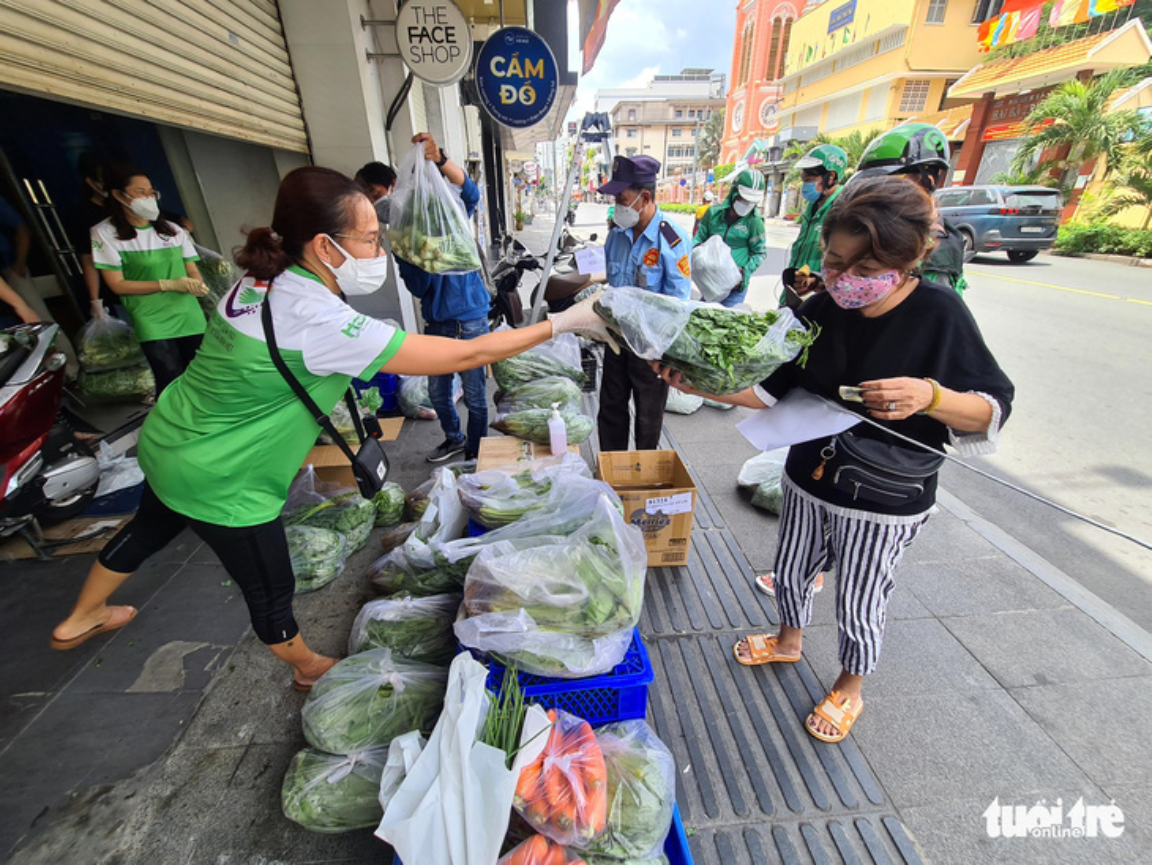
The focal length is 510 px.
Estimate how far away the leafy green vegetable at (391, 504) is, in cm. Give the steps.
Edges: (389, 481), (389, 526)
Physical size ≈ 28.4 cm
Size in the image = 526 - 481 = 45 px
Distance from the camera = focal length · physical size / size in the image = 510 · 28.4 / 45 = 321.9 cm
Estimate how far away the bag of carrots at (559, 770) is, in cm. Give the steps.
Edges: (559, 710), (559, 844)
Physical size ≈ 34.8 cm
Size in the image = 844 - 710 = 134 px
Distance from the camera = focal length · physical size / size in the image = 510 · 34.8 / 134 = 132.4 cm
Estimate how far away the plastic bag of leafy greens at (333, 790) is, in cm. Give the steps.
Edges: (281, 790), (379, 790)
Physical size ≈ 29.9 cm
Size in the image = 379 - 281 = 98 px
Distance from the camera = focal length · physical size / size in the image = 510 · 29.9 / 98 = 155.6 cm
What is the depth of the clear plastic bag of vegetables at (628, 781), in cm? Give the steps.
Edges: (639, 719), (628, 859)
Physical size ≈ 38.7 cm
Size in the image = √((639 - 628)² + (859 - 719)²) = 140 px
Distance from the camera = focal length · physical size / size in the image = 510 · 38.7 / 140 = 141.0 cm
